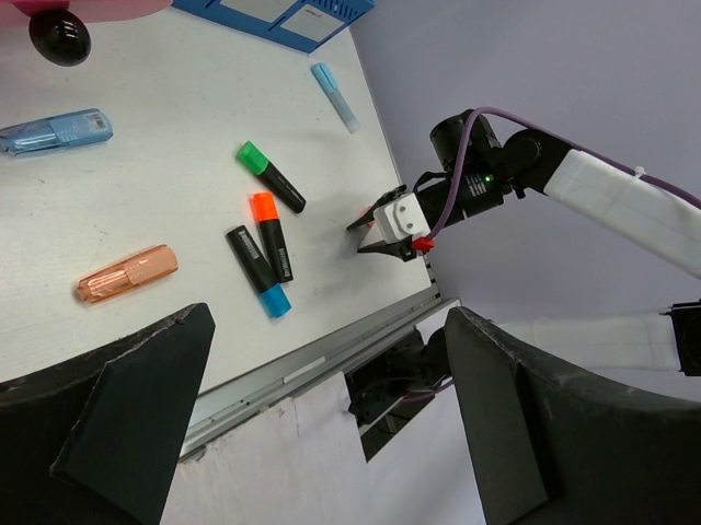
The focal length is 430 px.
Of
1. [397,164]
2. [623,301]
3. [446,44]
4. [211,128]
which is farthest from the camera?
[397,164]

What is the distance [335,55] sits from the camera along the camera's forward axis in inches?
28.59

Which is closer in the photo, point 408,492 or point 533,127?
point 533,127

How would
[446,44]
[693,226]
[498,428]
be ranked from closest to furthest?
[498,428] → [693,226] → [446,44]

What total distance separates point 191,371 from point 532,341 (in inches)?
16.96

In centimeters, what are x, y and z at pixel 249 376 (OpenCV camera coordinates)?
(-9.4, 11.2, 43.5)

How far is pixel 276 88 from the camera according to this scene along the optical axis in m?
0.58

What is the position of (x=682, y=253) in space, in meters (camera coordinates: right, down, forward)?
(0.316, -0.013, 0.394)

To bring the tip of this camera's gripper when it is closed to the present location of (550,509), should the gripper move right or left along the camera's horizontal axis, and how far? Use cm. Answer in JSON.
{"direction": "right", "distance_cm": 4.3}

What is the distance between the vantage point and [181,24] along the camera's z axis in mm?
477

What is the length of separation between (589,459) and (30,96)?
1.395 ft

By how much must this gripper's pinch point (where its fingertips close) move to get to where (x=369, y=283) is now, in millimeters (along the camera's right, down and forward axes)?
(46, 8, 486)

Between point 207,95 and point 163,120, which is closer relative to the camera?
point 163,120

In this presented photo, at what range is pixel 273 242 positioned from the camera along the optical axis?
48.5 centimetres

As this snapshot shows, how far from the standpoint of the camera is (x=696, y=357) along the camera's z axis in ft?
1.24

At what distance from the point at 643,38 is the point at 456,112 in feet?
0.93

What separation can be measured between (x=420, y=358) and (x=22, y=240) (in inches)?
17.27

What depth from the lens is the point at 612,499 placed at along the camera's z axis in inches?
2.44

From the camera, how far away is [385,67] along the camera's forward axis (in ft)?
2.75

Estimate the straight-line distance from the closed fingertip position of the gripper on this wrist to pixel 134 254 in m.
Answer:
0.28

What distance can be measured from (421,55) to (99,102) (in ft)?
1.99

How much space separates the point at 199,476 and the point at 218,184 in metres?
0.28

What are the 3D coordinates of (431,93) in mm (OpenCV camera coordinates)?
(166, -324, 799)

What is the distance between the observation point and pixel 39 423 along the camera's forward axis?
0.07 metres

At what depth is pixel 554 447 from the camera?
2.92 inches

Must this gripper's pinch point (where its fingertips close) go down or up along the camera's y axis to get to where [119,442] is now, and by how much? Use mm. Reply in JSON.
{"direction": "down", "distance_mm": 21}
